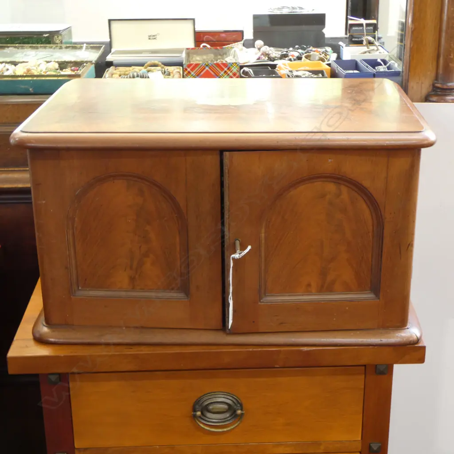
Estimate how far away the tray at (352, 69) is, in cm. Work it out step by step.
Endpoints: (331, 72), (373, 72)
True size ≈ 8.8 cm
Apparent size = 373 − 331 = 42 px
Focal length ≈ 930 px
Distance from the camera = focal length × true size ÷ apparent size = 930 × 8.8 ÷ 42 = 194.9 cm
